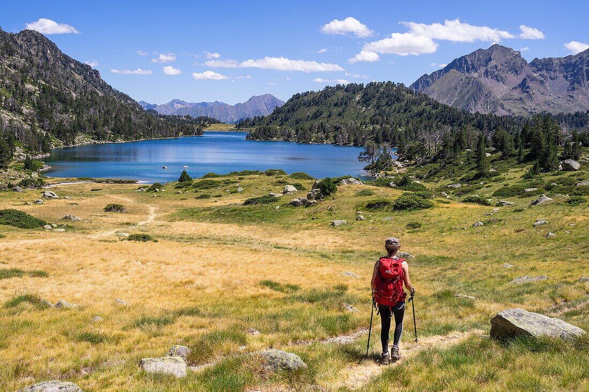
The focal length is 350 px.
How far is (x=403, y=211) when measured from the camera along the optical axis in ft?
146

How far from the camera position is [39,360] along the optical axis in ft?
29.0

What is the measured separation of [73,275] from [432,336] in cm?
1820

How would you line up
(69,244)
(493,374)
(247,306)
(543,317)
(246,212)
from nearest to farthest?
(493,374), (543,317), (247,306), (69,244), (246,212)

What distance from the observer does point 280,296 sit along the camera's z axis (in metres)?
16.5

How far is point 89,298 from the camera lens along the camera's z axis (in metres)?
15.1

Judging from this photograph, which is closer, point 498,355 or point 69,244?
point 498,355

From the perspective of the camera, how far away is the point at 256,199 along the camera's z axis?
2355 inches

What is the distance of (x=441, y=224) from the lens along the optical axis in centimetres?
3669

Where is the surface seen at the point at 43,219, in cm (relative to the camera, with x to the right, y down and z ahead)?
(-3378, 317, 4662)

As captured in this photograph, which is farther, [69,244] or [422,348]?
[69,244]

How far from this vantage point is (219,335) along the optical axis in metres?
10.5

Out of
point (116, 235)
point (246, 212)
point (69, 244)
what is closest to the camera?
point (69, 244)

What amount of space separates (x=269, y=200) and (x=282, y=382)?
52168mm

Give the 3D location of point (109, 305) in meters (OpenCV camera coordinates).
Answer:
(-7.59, 4.48, 14.20)

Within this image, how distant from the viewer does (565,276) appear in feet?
55.1

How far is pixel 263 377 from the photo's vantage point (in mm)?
7434

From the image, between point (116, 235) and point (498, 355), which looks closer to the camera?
point (498, 355)

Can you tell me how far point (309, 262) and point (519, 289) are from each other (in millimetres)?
13469

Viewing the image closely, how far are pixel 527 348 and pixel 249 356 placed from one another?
6.48 metres

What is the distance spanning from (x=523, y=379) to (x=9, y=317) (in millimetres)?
15326

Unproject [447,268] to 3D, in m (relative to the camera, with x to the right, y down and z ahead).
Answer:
(10.25, 4.84, 23.20)

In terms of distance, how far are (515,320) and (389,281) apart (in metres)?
3.79
